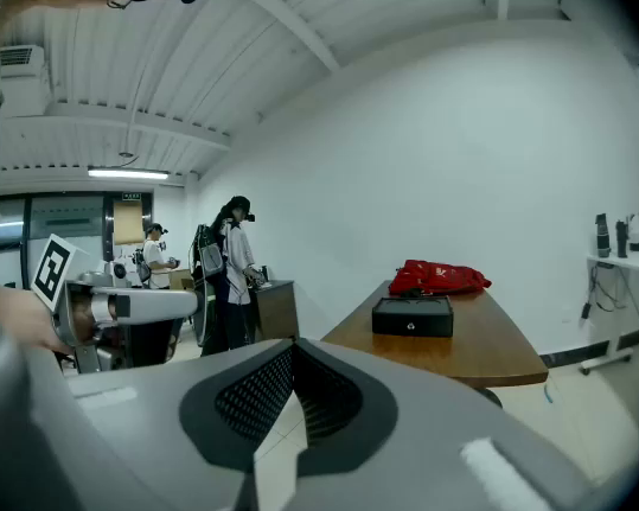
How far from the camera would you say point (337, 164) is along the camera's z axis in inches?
55.80

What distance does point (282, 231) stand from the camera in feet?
6.025

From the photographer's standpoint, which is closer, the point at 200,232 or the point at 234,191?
the point at 200,232

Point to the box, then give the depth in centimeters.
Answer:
[414, 315], 48.5 centimeters

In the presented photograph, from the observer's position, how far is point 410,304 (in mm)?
570

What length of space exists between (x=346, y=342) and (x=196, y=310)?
47.6 cm

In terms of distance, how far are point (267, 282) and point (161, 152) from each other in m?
2.854

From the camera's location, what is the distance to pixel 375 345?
476mm

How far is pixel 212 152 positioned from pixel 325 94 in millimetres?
2169

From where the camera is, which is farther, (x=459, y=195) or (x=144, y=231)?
(x=144, y=231)

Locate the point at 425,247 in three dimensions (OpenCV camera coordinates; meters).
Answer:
(0.708, -0.056, 1.133)

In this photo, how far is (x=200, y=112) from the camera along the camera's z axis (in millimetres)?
1593

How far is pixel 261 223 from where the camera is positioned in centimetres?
200.9

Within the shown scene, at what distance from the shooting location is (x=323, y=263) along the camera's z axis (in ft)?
5.246

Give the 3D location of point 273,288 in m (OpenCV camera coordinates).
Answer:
(-0.421, 0.307, 1.589)

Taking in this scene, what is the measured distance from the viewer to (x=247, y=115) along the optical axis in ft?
6.199

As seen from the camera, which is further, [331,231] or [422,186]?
[331,231]

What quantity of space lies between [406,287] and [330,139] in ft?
4.379
